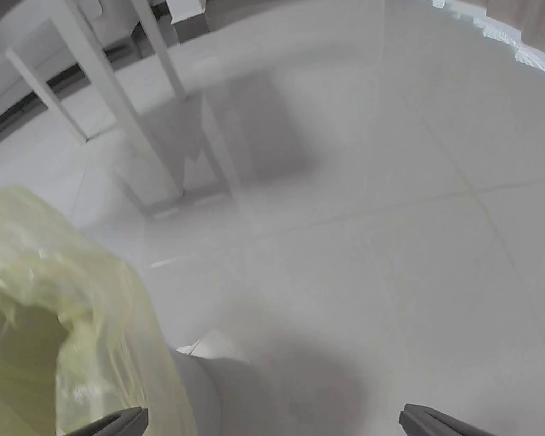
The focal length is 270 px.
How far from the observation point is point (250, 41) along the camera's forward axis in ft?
2.960

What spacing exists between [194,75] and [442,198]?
29.94 inches

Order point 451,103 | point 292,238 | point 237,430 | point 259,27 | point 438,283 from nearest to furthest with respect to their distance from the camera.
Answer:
point 237,430, point 438,283, point 292,238, point 451,103, point 259,27

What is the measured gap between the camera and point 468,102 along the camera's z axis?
1.805 feet

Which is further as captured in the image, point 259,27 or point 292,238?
point 259,27

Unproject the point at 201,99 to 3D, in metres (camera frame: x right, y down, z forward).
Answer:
(-0.183, -0.318, 0.707)

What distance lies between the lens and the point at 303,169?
49.0cm

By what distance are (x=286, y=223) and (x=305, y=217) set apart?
3.0 centimetres

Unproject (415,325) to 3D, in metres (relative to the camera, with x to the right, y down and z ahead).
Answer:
(0.185, 0.130, 0.307)

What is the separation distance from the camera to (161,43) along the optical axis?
0.603 m

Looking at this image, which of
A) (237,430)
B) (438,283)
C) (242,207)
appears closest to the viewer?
(237,430)

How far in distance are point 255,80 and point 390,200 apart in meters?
0.499

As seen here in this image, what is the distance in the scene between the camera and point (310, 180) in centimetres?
47.1

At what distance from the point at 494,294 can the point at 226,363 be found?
1.261 ft

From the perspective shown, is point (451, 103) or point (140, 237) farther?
point (451, 103)

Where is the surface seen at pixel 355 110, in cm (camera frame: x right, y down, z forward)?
(17.4, -23.2, 56.8)

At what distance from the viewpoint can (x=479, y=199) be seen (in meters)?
0.398

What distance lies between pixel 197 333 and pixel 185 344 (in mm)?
23

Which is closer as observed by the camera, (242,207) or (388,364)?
(388,364)

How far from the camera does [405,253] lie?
0.366 m

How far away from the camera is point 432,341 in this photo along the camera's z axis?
29.1 cm

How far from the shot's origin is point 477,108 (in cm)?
53.6

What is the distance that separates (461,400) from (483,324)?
10.5 cm
